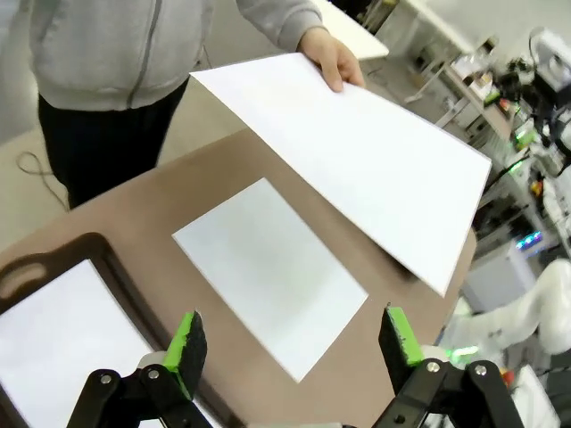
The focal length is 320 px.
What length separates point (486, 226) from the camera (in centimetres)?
226.4

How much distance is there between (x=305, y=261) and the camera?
0.560m

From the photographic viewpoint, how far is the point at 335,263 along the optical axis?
588 millimetres

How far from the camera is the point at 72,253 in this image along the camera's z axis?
0.376m

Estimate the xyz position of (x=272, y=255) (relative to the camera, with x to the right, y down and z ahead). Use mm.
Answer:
(-31, 44, 535)

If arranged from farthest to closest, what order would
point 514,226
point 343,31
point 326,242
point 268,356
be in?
point 514,226
point 343,31
point 326,242
point 268,356

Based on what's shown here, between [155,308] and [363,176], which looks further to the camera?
[155,308]

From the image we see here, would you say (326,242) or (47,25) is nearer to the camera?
(47,25)

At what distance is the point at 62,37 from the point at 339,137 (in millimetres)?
387

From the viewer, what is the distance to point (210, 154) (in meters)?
0.569

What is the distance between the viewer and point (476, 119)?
3525 millimetres

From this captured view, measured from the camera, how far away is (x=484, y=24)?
3.583 metres

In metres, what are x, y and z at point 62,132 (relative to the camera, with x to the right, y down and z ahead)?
(-0.401, -0.170, 0.446)

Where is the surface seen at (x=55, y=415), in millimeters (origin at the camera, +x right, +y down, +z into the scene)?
(-295, 234, 275)

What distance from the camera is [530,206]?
1.865 meters

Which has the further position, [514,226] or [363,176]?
[514,226]

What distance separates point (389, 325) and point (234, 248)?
404 millimetres

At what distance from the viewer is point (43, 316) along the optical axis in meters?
0.325

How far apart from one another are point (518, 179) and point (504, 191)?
0.185 m

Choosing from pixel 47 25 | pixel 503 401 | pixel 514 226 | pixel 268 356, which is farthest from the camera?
pixel 514 226

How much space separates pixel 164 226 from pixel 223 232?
3.77 inches

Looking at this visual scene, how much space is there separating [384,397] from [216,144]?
564 mm

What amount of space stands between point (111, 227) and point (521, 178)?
246.0cm
